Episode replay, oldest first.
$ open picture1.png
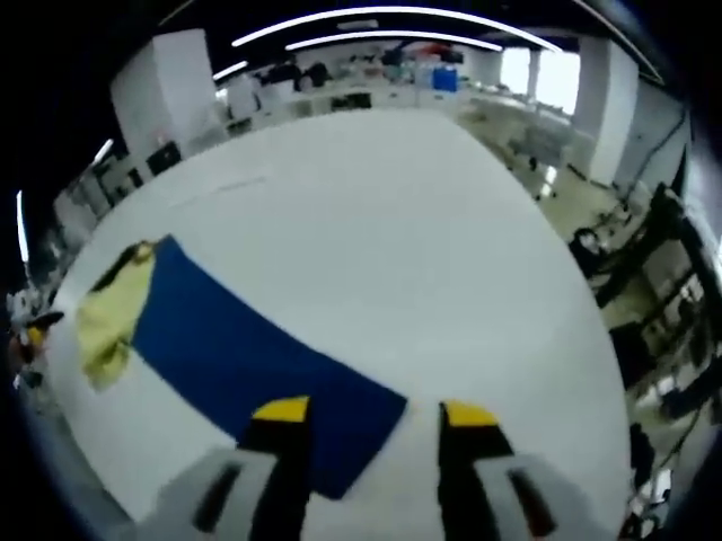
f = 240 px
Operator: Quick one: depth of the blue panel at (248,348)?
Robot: Roughly 0.173 metres
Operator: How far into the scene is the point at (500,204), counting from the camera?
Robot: Roughly 0.276 metres
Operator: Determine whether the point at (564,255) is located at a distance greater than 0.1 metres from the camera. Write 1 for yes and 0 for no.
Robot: 1
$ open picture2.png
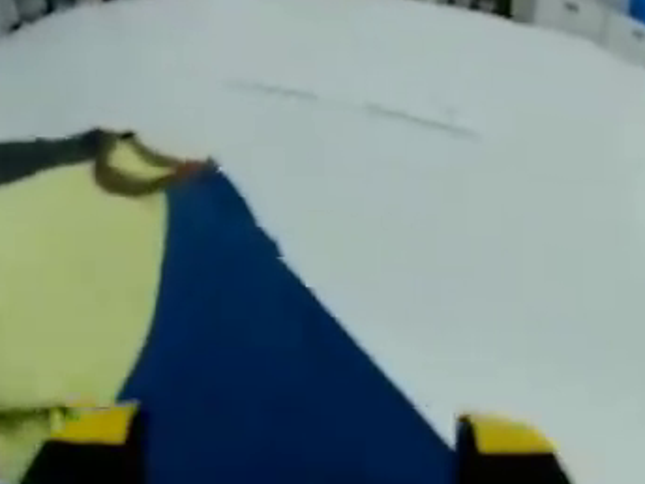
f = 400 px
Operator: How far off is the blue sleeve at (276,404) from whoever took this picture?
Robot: Roughly 0.174 metres
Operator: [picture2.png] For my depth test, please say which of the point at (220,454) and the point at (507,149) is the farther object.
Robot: The point at (507,149)
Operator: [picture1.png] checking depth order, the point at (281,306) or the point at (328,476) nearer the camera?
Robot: The point at (328,476)
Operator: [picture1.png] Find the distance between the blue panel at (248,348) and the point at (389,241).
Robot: Roughly 0.169 metres
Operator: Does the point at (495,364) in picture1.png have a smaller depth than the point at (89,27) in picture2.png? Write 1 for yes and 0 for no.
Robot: 1
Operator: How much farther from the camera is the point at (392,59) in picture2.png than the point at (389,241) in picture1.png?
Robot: 0.250 metres
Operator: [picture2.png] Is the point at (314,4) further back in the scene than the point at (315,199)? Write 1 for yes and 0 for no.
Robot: 1
